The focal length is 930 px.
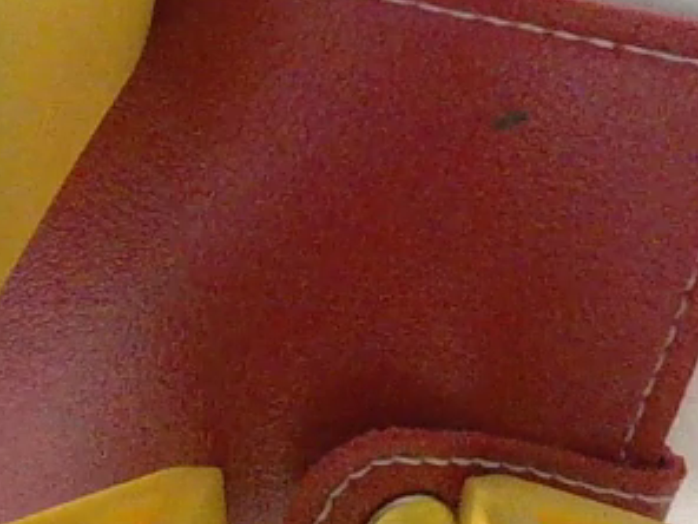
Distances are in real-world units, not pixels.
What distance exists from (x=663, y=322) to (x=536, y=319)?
0.039 feet

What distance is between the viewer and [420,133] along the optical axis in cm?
8.2

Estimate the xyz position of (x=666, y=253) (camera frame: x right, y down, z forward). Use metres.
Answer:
(0.029, -0.001, 0.085)

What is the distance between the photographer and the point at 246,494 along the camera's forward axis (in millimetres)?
99

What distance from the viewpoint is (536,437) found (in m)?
0.093

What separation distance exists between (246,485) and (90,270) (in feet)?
0.091

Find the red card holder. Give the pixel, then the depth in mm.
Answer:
[411, 230], 86 mm

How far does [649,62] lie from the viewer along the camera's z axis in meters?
0.078

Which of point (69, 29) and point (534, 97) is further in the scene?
point (534, 97)

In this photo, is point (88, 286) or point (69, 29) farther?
point (88, 286)

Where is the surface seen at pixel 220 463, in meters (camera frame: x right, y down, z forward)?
(-0.013, 0.021, 0.098)

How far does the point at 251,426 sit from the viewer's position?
96mm

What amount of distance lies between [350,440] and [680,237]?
0.036 metres

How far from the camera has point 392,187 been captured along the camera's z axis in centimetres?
8.5

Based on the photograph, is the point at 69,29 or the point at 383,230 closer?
the point at 69,29

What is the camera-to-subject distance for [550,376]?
0.297 feet

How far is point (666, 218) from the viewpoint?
0.084 metres
